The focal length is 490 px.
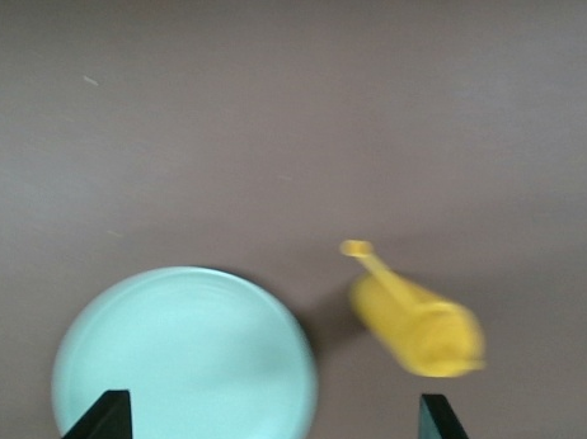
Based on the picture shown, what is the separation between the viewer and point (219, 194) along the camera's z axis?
0.417 meters

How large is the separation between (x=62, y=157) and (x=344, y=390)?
0.310 meters

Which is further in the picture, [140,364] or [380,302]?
[140,364]

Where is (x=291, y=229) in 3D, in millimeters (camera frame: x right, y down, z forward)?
(-1, 8, 425)

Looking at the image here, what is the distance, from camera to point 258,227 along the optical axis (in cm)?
42.2

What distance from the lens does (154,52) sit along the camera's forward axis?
0.408 metres

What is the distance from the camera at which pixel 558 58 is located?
44.4 centimetres

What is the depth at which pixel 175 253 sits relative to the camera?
415 mm

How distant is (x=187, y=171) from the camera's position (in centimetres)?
41.4

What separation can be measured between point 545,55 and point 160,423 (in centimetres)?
47.2

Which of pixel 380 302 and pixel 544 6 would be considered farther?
pixel 544 6

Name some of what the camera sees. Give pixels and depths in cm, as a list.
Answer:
- yellow mustard bottle (419,322): 28.9 cm

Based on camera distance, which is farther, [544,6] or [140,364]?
[544,6]

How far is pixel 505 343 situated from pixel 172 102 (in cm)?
36.7

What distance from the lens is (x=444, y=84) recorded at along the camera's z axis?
1.422 ft

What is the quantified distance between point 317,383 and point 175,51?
12.16 inches

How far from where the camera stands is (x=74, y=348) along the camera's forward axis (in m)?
0.389

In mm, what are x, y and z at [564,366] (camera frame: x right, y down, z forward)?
(260, 141, 456)
